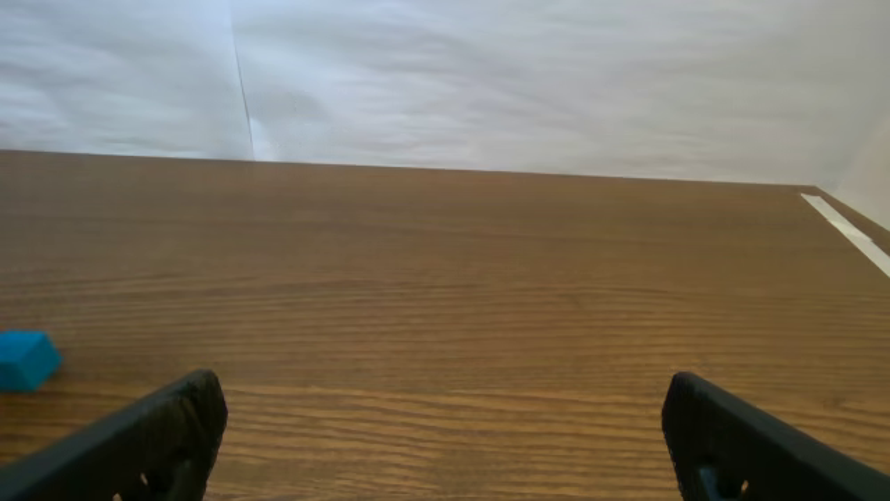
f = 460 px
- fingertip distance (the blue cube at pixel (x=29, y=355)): 328 mm
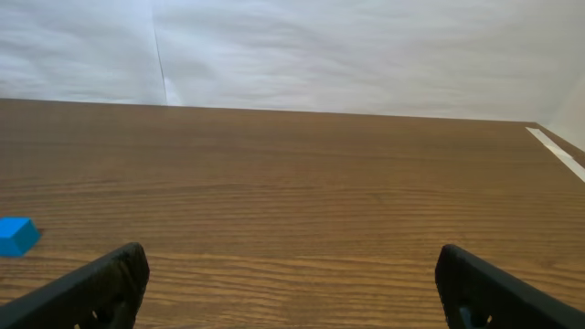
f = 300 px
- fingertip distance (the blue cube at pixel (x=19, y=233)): 329 mm
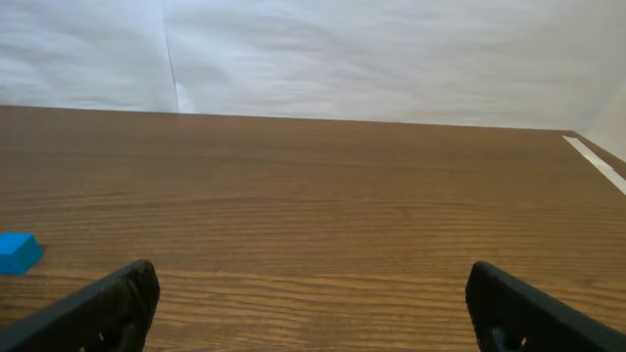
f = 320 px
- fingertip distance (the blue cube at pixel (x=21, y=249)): 327 mm
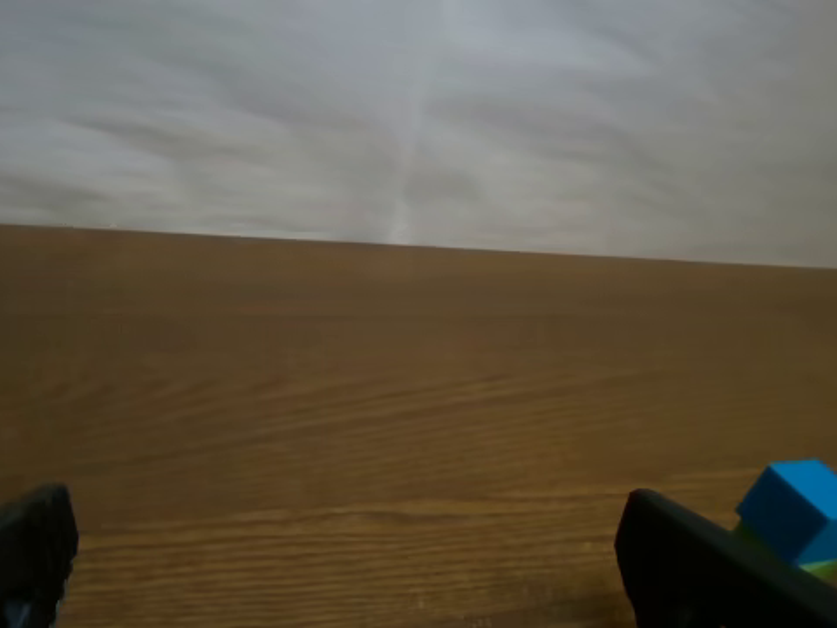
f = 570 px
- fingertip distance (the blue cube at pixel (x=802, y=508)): 232 mm
